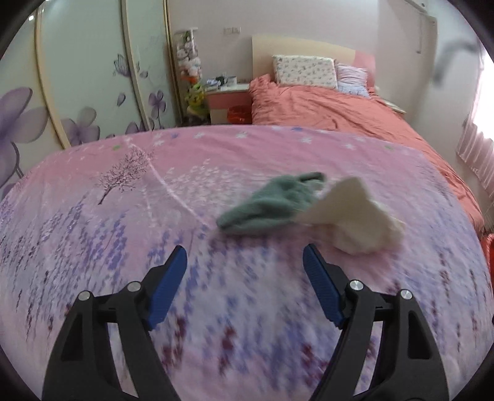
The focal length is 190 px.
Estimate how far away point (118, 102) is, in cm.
90.9
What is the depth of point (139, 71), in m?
1.015
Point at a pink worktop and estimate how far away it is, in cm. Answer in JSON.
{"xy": [123, 216], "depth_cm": 19.1}
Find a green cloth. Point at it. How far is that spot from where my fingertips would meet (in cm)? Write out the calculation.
Where the fingertips would meet: at (245, 251), depth: about 13.1 cm
Green cloth: at (272, 207), depth: about 16.4 cm
Ahead = object depth - fingertip depth = 16.4 - 13.1 = 3.3 cm
Right of the fingertips: about 2.3 cm
Down from the fingertips: about -3.0 cm
Straight-line distance = sqrt(ahead^2 + right^2 + down^2) = sqrt(3.3^2 + 2.3^2 + (-3.0)^2) = 5.0 cm
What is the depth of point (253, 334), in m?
0.112
